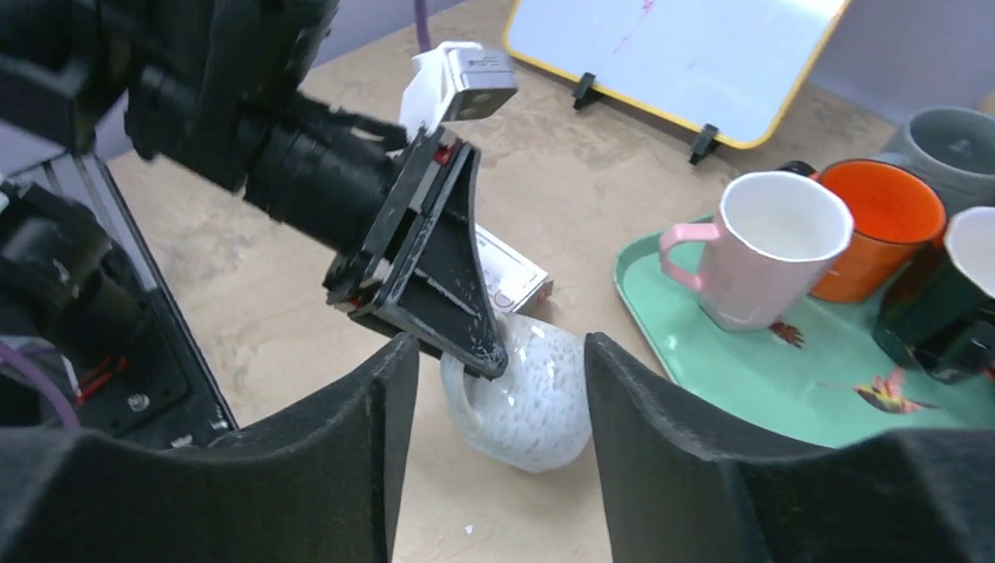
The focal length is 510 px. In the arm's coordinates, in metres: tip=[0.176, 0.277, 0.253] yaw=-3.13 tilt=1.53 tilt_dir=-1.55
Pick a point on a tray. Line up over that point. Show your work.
Tray: pixel (799, 375)
Spot straight below the gripper: (525, 522)
Error right in the picture: about 0.214 m
Error up in the picture: about 0.103 m
Picture right, in the arm's axes = (cos(yaw), sin(yaw)) = (cos(-3.13), sin(-3.13)) = (-1.000, -0.012)
Picture up, in the arm's axes = (-sin(yaw), cos(yaw)) = (0.012, -1.000)
Move = error right * picture right + error up * picture up = 0.214 * (-1.000, -0.012) + 0.103 * (0.012, -1.000) = (-0.213, -0.106) m
Goal = tip + move = (0.176, 0.277) + (-0.213, -0.106) = (-0.037, 0.171) m
Length of the move = sqrt((-0.213)^2 + (-0.106)^2) = 0.238 m
Lined up before the move (within 0.02 m)? 0.238 >= 0.02, so no
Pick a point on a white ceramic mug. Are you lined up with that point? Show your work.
White ceramic mug: pixel (520, 413)
Spot straight below the gripper: (525, 522)
Error right in the picture: about 0.000 m
Error up in the picture: about 0.036 m
Picture right, in the arm's axes = (cos(yaw), sin(yaw)) = (cos(-3.13), sin(-3.13)) = (-1.000, -0.012)
Picture up, in the arm's axes = (-sin(yaw), cos(yaw)) = (0.012, -1.000)
Move = error right * picture right + error up * picture up = 0.000 * (-1.000, -0.012) + 0.036 * (0.012, -1.000) = (0.000, -0.036) m
Goal = tip + move = (0.176, 0.277) + (0.000, -0.036) = (0.176, 0.241) m
Length of the move = sqrt(0.000^2 + (-0.036)^2) = 0.036 m
Lined up (within 0.02 m)? 0.036 >= 0.02, so no
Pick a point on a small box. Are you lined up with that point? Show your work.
Small box: pixel (520, 282)
Spot straight below the gripper: (525, 522)
Error right in the picture: about 0.000 m
Error up in the picture: about 0.174 m
Picture right, in the arm's axes = (cos(yaw), sin(yaw)) = (cos(-3.13), sin(-3.13)) = (-1.000, -0.012)
Picture up, in the arm's axes = (-sin(yaw), cos(yaw)) = (0.012, -1.000)
Move = error right * picture right + error up * picture up = 0.000 * (-1.000, -0.012) + 0.174 * (0.012, -1.000) = (0.002, -0.174) m
Goal = tip + move = (0.176, 0.277) + (0.002, -0.174) = (0.178, 0.103) m
Length of the move = sqrt(0.002^2 + (-0.174)^2) = 0.174 m
Lined up (within 0.02 m)? 0.174 >= 0.02, so no
